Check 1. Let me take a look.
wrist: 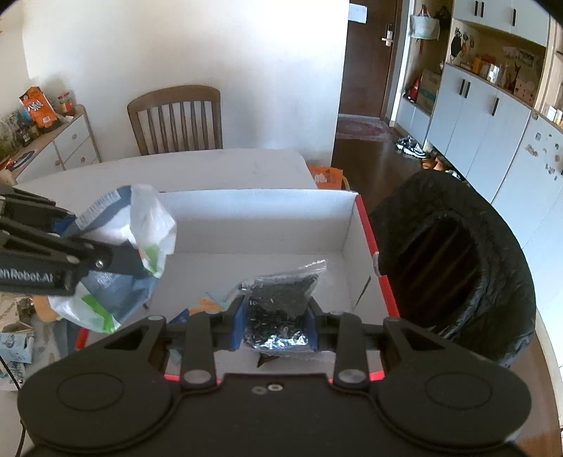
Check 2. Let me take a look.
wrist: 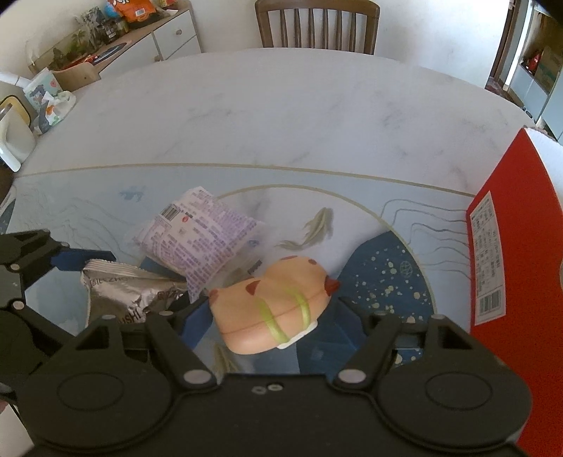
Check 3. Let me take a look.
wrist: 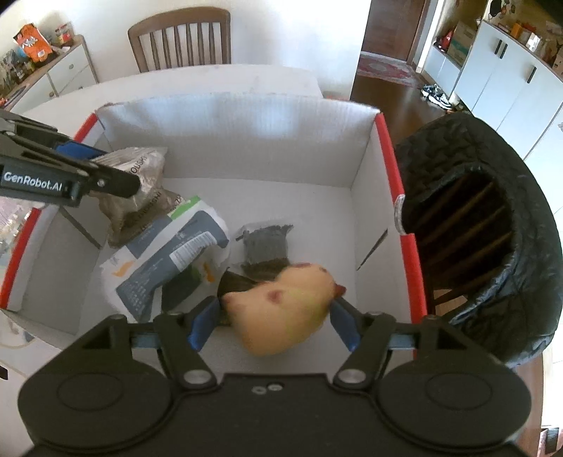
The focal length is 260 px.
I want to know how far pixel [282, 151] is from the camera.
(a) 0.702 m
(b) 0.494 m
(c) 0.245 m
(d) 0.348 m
c
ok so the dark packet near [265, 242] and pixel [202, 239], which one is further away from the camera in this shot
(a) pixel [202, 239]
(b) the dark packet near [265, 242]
b
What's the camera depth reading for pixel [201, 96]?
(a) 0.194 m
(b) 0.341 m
a
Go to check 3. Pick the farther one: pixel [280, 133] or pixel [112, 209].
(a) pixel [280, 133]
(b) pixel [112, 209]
a
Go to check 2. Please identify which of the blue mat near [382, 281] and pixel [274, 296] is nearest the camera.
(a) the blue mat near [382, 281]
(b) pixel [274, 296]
b
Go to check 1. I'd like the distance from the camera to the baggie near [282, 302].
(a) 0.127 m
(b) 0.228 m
a
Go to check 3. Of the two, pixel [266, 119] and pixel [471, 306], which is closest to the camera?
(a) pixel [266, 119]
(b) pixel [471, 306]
a
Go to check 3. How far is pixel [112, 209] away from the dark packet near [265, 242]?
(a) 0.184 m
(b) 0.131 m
b
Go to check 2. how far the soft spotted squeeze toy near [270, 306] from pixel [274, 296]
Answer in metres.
0.005 m
